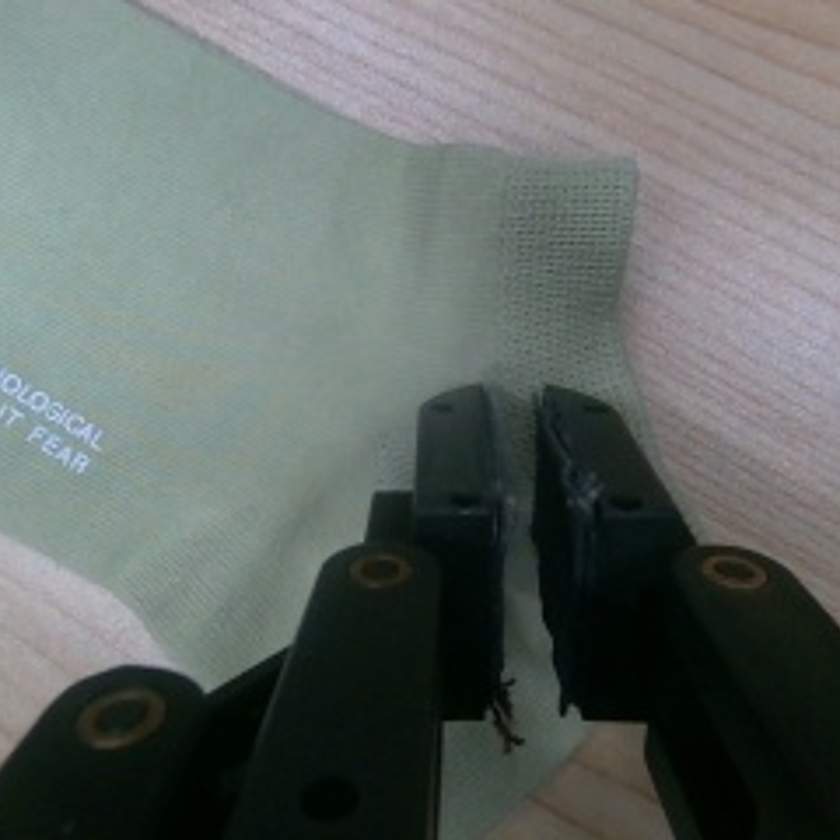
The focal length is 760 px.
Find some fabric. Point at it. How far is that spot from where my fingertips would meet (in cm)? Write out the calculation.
Where the fingertips would meet: at (496, 463), depth ≈ 11.2 cm
Fabric: at (85, 274), depth ≈ 11.6 cm
Ahead = object depth − fingertip depth = 11.6 − 11.2 = 0.4 cm
Right of the fingertips ≈ -6.2 cm
Down from the fingertips ≈ -2.9 cm
Total distance = √(ahead² + right² + down²) = √(0.4² + (-6.2)² + (-2.9)²) = 6.9 cm
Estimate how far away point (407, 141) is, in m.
0.12
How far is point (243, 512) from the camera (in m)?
0.11
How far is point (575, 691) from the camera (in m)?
0.08
